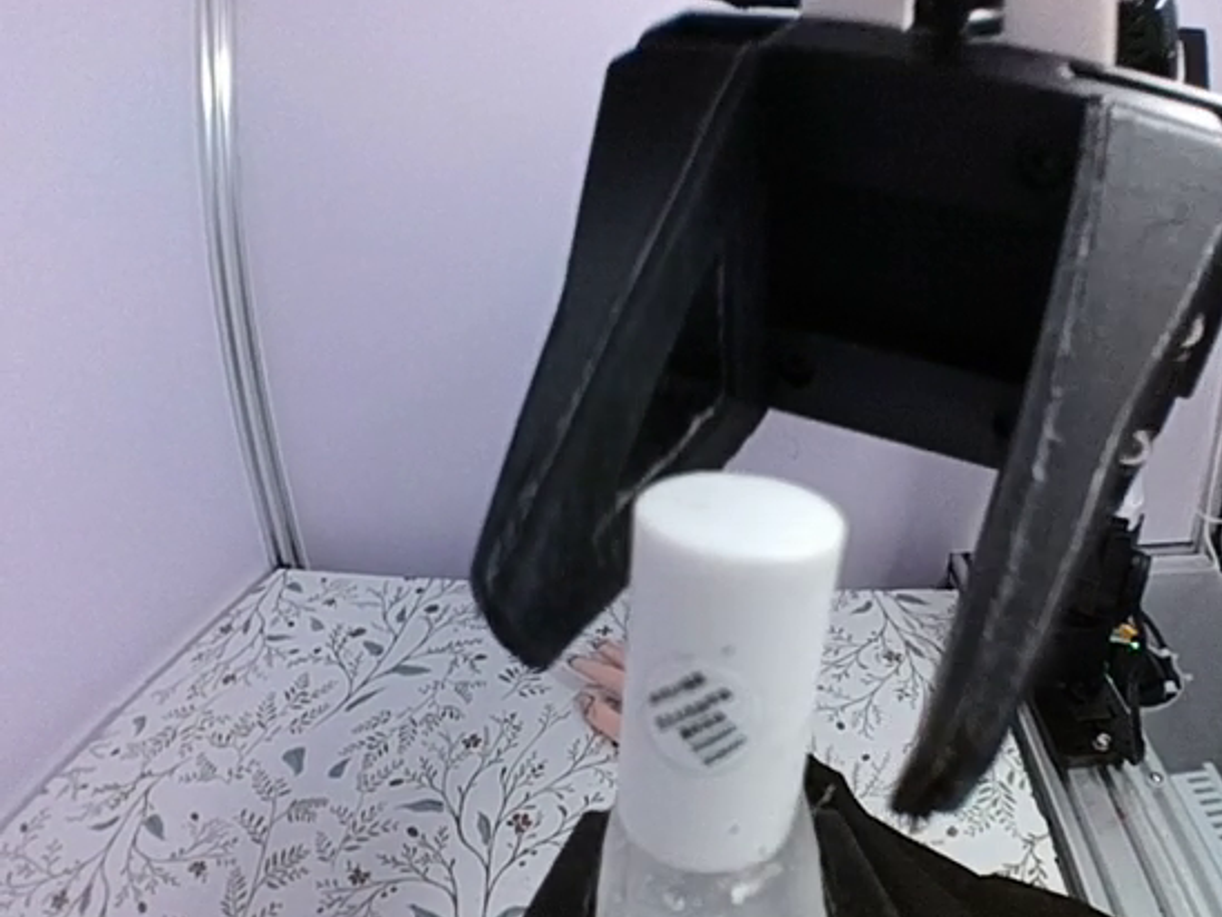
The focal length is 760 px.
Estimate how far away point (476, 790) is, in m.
0.447
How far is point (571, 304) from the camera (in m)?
0.078
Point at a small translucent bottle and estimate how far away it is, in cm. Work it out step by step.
Location: (710, 915)
Edges: (623, 736), (808, 744)
Apparent size = √((808 − 623)² + (744 − 736)²) = 185 px
Actual size ≈ 1.4 cm
Depth = focal length × actual size ÷ apparent size = 760 × 1.4 ÷ 185 = 5.8 cm
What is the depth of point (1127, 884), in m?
0.337
